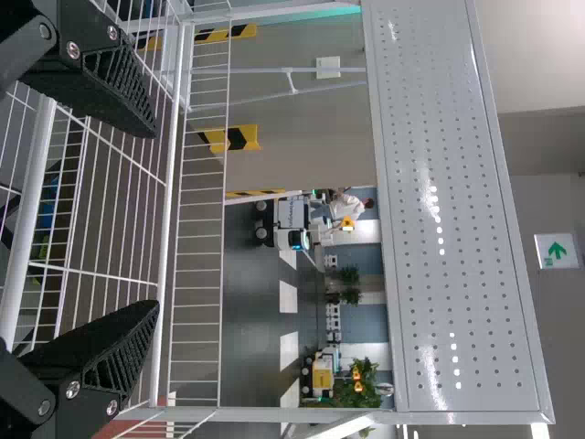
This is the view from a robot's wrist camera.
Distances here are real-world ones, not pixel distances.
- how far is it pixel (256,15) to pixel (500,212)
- The segment joining pixel (256,15) and pixel (500,212) has a length of 0.552 meters.
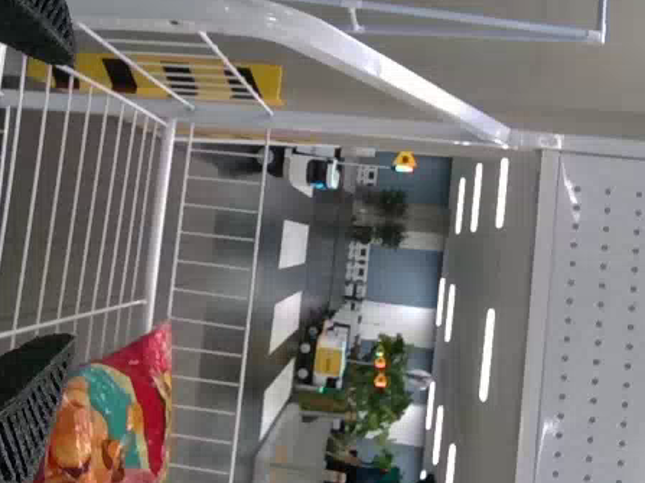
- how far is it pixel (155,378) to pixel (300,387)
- The segment joining pixel (155,378) and pixel (300,387) has a length of 7.999 meters.
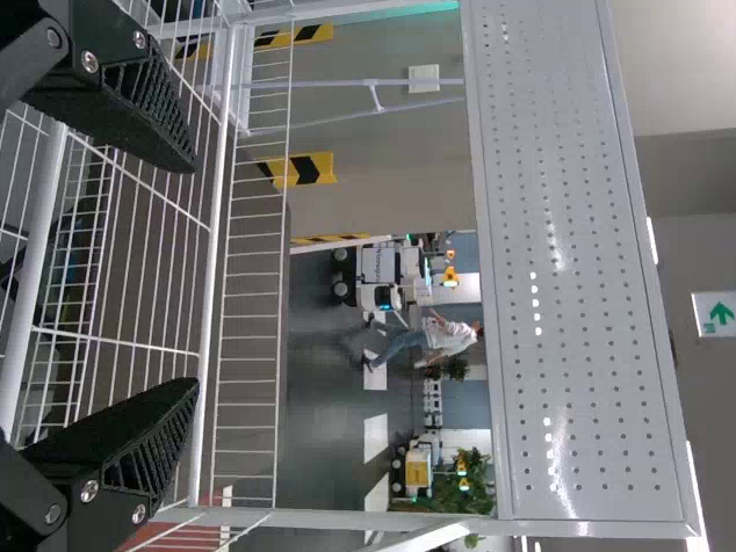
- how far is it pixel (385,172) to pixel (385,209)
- The segment joining pixel (385,172) and pixel (385,209) has a length of 0.358 meters.
